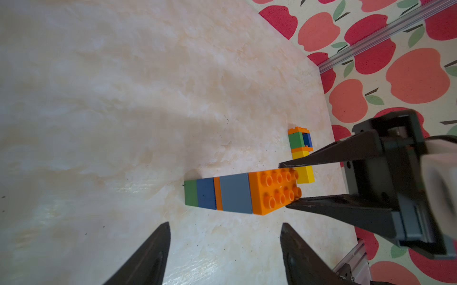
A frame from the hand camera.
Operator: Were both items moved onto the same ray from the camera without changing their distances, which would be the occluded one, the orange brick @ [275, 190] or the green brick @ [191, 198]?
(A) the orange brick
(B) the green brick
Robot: B
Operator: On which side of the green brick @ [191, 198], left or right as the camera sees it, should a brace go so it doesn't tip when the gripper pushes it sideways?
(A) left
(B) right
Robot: A
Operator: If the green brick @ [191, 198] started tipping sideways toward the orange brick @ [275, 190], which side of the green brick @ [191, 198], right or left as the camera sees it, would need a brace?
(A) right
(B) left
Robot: A
